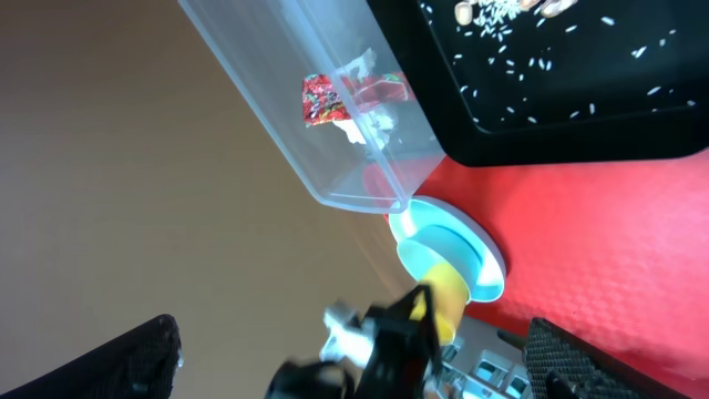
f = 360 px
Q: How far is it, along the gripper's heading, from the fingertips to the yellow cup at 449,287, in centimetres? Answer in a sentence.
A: The yellow cup at 449,287 lies ahead of the gripper tips, along the gripper axis, by 27.0 centimetres.
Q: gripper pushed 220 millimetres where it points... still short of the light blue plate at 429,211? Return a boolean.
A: true
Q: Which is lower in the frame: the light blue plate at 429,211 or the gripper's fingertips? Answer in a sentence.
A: The gripper's fingertips are lower in the frame.
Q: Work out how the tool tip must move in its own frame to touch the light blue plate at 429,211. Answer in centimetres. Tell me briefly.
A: You'd move 9.6 centimetres right, 13.1 centimetres down and 33.4 centimetres forward.
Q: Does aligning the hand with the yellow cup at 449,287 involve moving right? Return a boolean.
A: true
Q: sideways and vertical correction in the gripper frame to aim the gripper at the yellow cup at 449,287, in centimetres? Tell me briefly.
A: The gripper should go 11.3 centimetres right and 20.0 centimetres down.
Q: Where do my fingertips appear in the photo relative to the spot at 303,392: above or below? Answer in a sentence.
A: In the photo, the fingertips are above the spot at 303,392.
